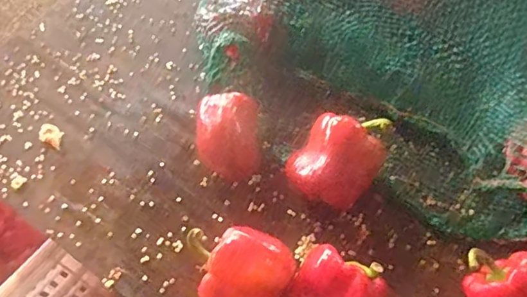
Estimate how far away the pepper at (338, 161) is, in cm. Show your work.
Edge pixels: (387, 118), (325, 203)
True span ≈ 10.5 cm
Span in the image = √((387 − 325)² + (203 − 118)²) = 105 px
Focal length ≈ 510 px
Distance from the camera = focal length × true span ÷ span in the image = 510 × 10.5 ÷ 105 = 51.0 cm
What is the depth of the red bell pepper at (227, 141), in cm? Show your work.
Edge pixels: (227, 92), (228, 180)
True span ≈ 9.2 cm
Span in the image = √((228 − 227)² + (180 − 92)²) = 88 px
Distance from the camera = focal length × true span ÷ span in the image = 510 × 9.2 ÷ 88 = 53.3 cm
